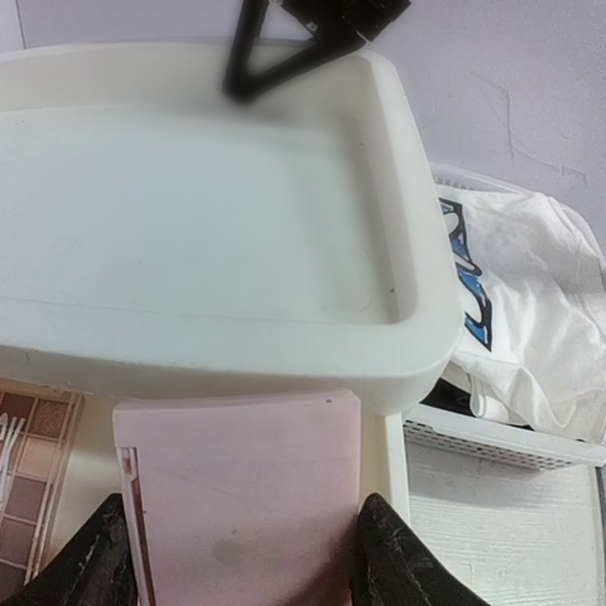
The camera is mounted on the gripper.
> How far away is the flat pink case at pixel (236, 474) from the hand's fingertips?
1.0 in
